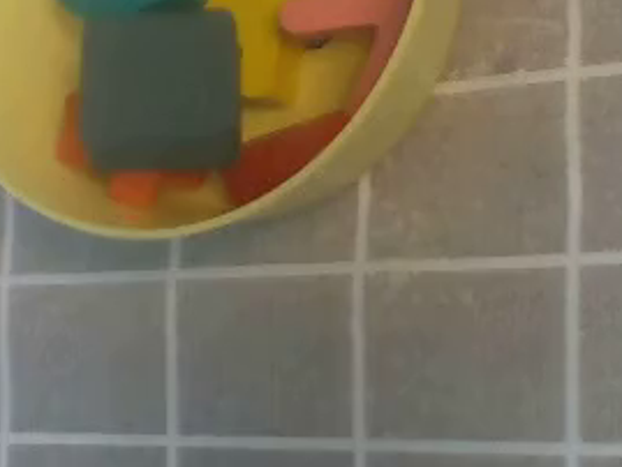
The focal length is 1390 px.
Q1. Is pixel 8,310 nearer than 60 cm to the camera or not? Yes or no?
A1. Yes.

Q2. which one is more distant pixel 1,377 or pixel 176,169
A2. pixel 1,377

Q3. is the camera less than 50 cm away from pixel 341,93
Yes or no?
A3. Yes.

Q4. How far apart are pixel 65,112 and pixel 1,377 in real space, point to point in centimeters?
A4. 7.0

